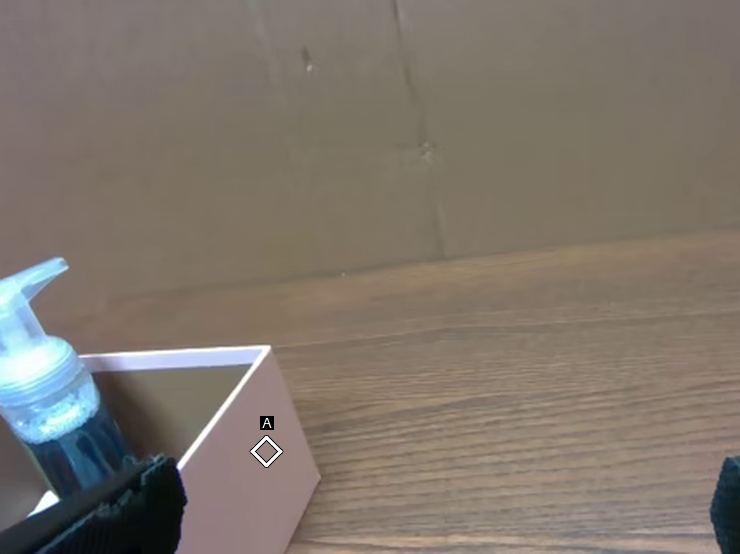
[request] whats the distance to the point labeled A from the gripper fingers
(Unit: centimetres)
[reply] ~23.6 cm
